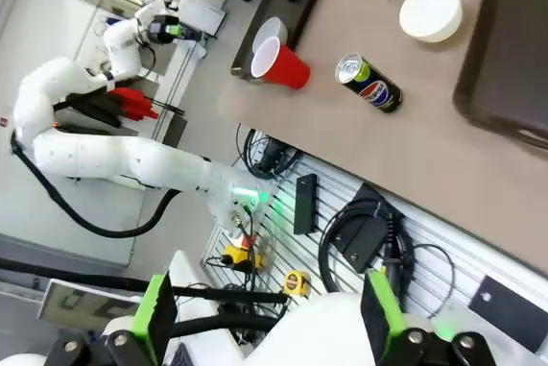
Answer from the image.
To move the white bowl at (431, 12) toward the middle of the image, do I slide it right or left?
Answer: Left.
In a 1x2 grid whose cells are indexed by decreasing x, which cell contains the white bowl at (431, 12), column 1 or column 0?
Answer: Column 0.
